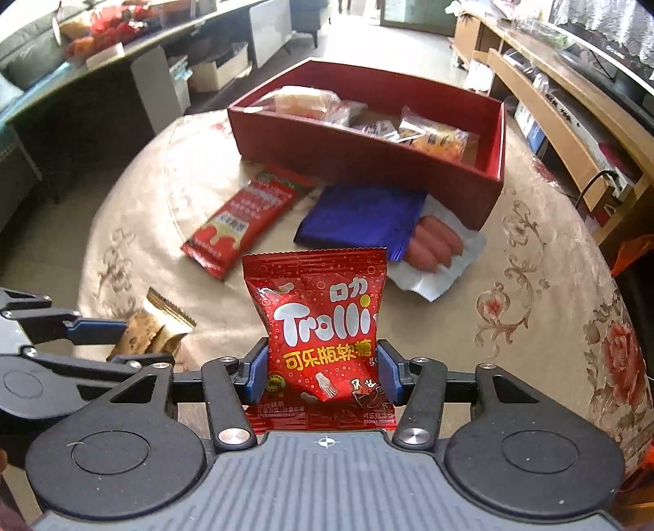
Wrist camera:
[request] From where the camera is, is the round patterned tablecloth at 510,266 the more distant one compared to the gold packet at 153,326?
[reply] Yes
[request] Depth reading at the red box at 368,150?
[reply] Around 0.243 m.
[request] How much is the distance from the spot at pixel 549,343 to the long red snack packet at 241,220?
[reply] 0.293 m or so.
[request] Check whether the distance from the camera to the blue packet at 363,220 exceeds 0.2 m.
[reply] Yes
[request] Relative to the camera, is the long red snack packet at 241,220 farther off than the red Trolli gummy bag at 321,326?
[reply] Yes
[request] please estimate depth for the spot at pixel 209,217
[reply] Its depth is about 0.268 m.
[request] camera distance: the spot at pixel 549,343 less than the spot at pixel 357,329?
[reply] No
[request] Not the pixel distance, the real one: how far is the round patterned tablecloth at 510,266 from the blue packet at 363,220?
[reply] Just about 0.143 m.
